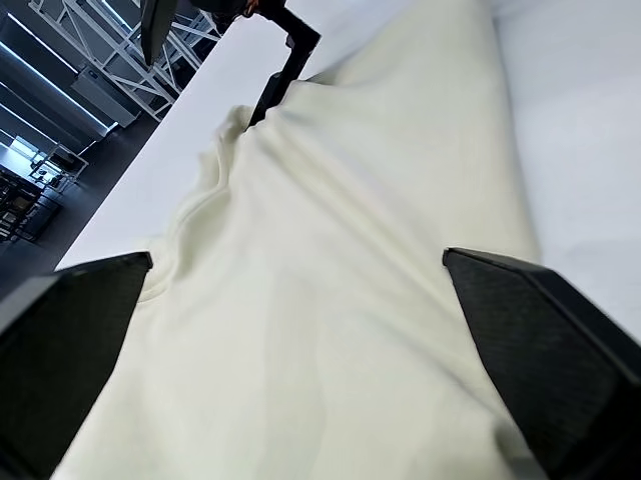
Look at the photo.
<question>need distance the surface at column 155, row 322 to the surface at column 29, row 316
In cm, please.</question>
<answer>17.2cm.</answer>
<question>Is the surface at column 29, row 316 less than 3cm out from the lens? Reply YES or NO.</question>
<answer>NO.</answer>
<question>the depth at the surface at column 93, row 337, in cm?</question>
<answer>7.3cm.</answer>
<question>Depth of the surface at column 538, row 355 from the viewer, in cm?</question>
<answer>6.1cm.</answer>
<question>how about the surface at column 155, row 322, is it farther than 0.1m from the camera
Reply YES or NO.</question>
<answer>YES.</answer>
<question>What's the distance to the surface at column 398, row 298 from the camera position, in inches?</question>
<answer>4.5in.</answer>
